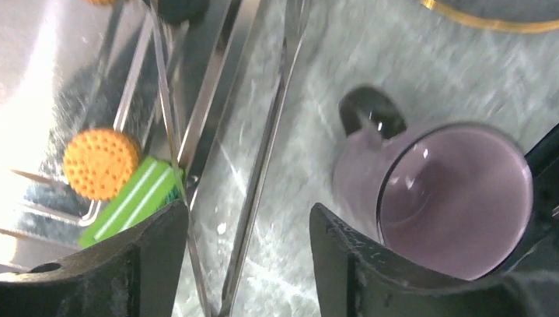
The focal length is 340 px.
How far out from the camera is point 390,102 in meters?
0.178

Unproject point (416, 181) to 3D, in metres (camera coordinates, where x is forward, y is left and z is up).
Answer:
(0.258, -0.103, -0.017)

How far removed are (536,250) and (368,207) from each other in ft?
0.672

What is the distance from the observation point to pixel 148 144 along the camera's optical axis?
231 mm

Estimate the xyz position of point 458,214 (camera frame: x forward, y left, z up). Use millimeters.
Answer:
(226, -118, -37)

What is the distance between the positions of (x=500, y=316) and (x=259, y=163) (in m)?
0.217

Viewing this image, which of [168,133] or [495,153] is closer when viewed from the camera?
[495,153]

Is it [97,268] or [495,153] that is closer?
[97,268]

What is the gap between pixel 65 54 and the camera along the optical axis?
216 millimetres

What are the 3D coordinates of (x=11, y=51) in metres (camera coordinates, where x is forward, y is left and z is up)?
(0.211, 0.176, 0.070)

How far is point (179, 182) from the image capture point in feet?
0.737

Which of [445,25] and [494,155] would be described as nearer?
[494,155]

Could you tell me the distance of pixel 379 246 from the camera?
97 millimetres

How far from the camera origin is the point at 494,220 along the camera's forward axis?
20.2 cm

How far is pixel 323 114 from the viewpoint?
250 mm

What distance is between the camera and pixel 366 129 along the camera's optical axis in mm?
231

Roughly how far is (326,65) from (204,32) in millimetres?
88

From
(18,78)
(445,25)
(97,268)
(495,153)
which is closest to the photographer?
(97,268)

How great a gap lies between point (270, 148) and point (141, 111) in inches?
3.69

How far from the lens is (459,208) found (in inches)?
8.99

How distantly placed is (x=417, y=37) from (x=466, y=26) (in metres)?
0.039

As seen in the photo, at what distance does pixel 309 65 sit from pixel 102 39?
0.142 m

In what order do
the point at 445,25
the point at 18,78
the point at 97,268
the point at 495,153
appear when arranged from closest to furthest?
the point at 97,268 < the point at 495,153 < the point at 18,78 < the point at 445,25
